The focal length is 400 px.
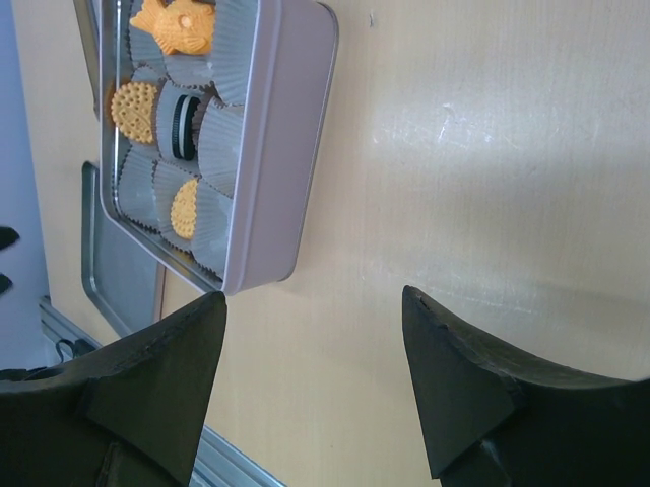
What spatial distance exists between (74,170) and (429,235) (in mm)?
514

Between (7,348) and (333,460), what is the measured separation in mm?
716

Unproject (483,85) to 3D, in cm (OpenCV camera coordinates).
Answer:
(7.0, -7.2, 17.9)

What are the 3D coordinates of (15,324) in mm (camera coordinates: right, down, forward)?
(-557, 139, 710)

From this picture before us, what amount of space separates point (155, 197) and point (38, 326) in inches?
23.61

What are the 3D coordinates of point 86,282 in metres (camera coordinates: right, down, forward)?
(-0.355, 0.053, 0.588)

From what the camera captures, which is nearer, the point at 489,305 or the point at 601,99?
the point at 601,99

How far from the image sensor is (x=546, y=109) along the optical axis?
0.165m

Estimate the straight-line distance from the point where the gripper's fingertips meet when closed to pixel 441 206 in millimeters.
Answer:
91

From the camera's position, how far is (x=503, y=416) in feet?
0.210

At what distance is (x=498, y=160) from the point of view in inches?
7.11

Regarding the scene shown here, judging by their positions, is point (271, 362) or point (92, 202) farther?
point (92, 202)

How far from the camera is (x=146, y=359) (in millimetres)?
85

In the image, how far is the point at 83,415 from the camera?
63mm

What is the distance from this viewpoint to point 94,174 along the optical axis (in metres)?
0.487

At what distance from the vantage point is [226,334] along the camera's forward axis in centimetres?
34.8

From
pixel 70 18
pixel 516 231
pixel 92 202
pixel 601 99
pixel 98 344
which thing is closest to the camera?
pixel 601 99

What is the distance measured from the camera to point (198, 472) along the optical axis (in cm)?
43.1

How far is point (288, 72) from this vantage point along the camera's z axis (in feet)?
0.693

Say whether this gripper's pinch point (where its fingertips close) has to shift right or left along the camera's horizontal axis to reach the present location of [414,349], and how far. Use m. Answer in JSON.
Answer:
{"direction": "right", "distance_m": 0.033}

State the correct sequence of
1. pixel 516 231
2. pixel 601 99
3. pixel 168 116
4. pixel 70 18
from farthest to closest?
pixel 70 18 > pixel 168 116 > pixel 516 231 > pixel 601 99

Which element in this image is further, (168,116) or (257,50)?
(168,116)

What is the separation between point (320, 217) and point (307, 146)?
45 millimetres

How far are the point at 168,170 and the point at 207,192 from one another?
0.196 feet

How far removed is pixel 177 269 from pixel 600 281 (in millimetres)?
247

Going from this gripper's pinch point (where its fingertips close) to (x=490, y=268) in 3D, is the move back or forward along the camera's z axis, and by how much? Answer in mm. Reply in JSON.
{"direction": "forward", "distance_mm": 42}

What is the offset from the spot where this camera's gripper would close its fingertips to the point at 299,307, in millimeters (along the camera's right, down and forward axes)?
(-15, 24, 134)
